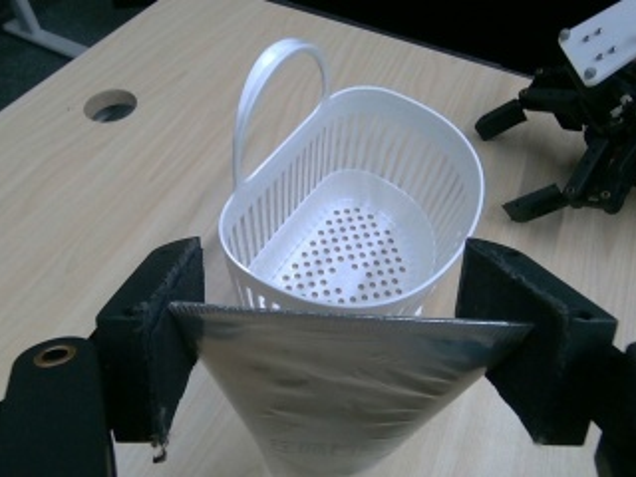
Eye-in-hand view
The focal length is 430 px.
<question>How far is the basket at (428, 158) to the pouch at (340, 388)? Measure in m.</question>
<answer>0.236</answer>
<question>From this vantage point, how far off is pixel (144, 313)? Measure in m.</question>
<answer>0.066</answer>
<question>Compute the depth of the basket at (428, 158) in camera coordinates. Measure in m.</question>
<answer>0.287</answer>
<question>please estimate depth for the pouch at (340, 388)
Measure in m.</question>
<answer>0.076</answer>
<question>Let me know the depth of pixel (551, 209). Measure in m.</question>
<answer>0.334</answer>
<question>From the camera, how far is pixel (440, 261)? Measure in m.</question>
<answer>0.274</answer>
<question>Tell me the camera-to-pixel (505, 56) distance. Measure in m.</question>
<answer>1.240</answer>
